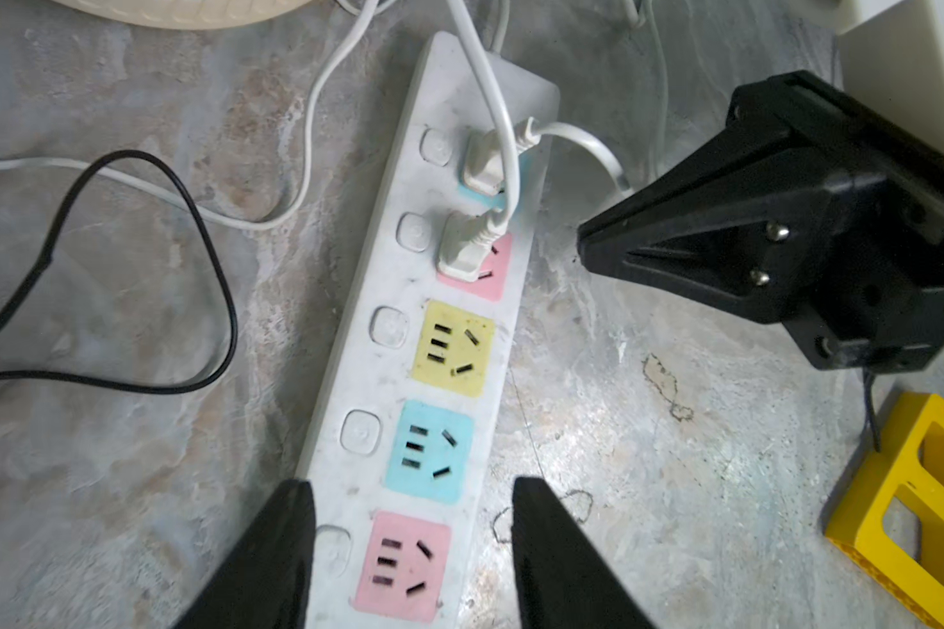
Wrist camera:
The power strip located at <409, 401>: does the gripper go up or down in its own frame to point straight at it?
down
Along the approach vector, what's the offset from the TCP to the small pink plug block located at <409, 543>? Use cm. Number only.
4.3
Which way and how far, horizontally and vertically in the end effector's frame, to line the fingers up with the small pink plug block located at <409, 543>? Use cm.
left by 0.2 and down by 8.9
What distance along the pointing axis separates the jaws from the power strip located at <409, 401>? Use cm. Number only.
7.4
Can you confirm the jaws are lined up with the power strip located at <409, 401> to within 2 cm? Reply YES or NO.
NO
